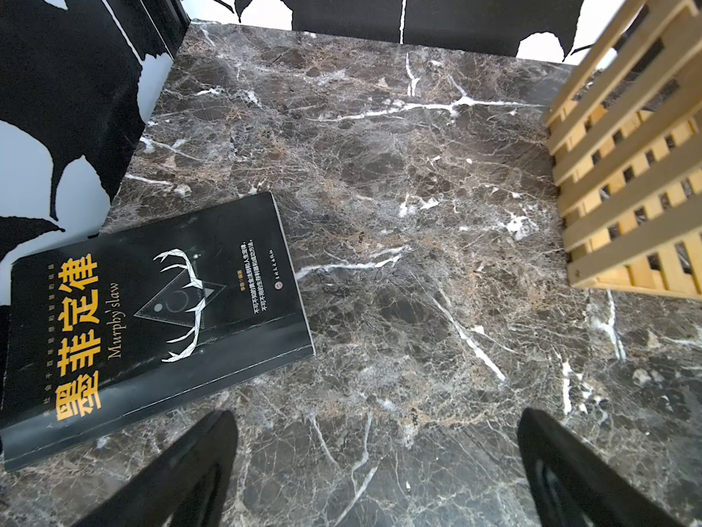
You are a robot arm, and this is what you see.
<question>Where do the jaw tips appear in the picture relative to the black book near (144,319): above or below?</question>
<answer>The jaw tips appear below the black book near (144,319) in the picture.</answer>
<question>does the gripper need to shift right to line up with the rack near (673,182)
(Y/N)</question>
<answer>Y</answer>
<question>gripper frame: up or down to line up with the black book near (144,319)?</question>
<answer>Go down.</answer>
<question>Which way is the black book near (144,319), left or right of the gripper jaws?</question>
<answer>My answer: left.</answer>
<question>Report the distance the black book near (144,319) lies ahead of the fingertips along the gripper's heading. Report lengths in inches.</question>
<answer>Something like 4.8 inches.</answer>
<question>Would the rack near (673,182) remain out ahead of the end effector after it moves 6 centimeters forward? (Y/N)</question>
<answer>Y</answer>
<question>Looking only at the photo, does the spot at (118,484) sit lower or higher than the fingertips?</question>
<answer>The spot at (118,484) is lower in the photo.</answer>
